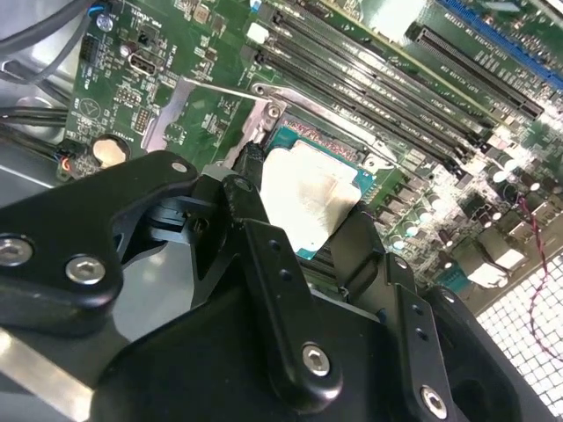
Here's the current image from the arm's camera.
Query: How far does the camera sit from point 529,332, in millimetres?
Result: It's roughly 218 millimetres from the lens.
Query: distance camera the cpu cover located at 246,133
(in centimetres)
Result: Looks like 21.2 centimetres.
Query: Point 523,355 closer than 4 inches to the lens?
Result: no
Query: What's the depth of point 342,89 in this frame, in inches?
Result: Roughly 7.8 inches.
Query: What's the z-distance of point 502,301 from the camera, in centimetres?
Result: Looks like 24.1 centimetres.
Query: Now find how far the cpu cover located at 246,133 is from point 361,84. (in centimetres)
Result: Somewhere around 7.2 centimetres.
